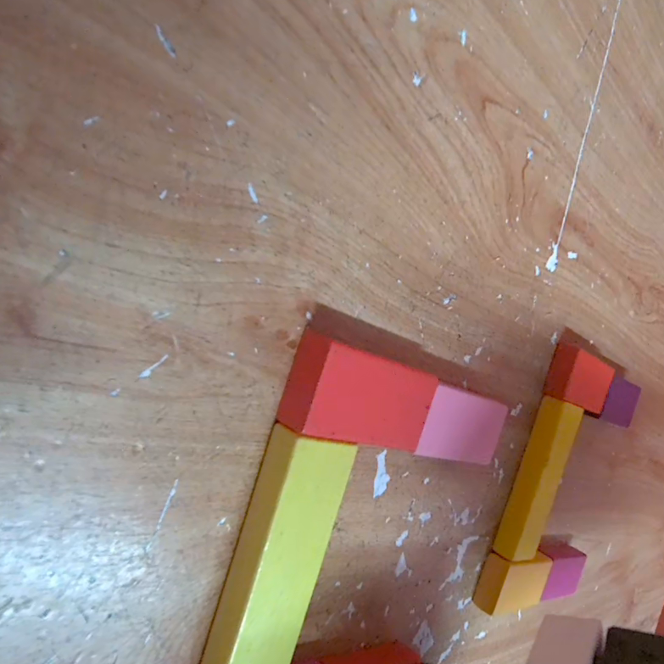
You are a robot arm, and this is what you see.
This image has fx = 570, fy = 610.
> Would the red block seen at <360, 399> lead if the red block seen at <360, 399> and the magenta block seen at <626, 396> got reeled in toward the camera together?
yes
> If the aim is to nudge the magenta block seen at <626, 396> so it ends up further from the long yellow bar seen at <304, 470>, should the gripper contact the magenta block seen at <626, 396> on its left or right side from the camera's perspective?
left
> If the photo were flipped vertically, which side would the magenta block seen at <626, 396> be on, right or left?
right
